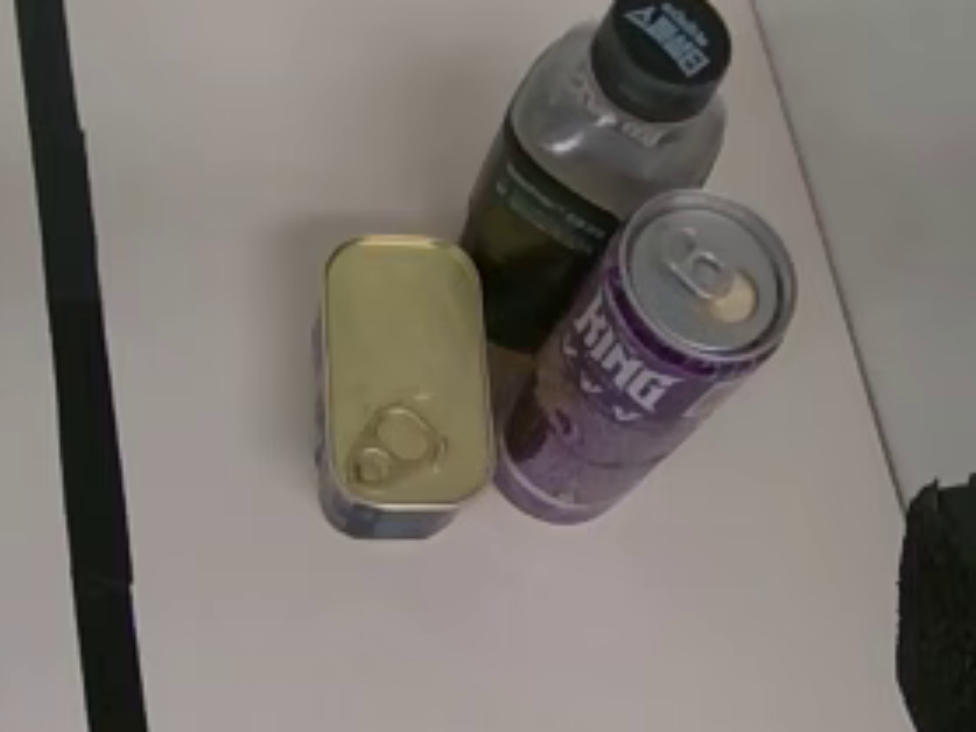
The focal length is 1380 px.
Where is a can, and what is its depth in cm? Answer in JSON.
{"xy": [683, 309], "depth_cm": 38.8}
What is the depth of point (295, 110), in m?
0.551
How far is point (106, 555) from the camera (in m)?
0.467
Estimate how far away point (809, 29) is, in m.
0.596
